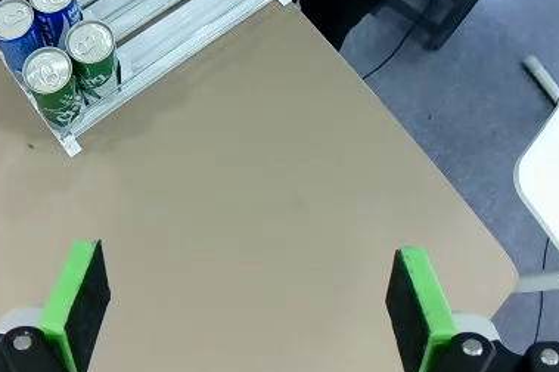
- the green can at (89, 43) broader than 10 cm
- no
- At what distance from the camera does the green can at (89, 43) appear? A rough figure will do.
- The green can at (89, 43) sits about 21 in away.
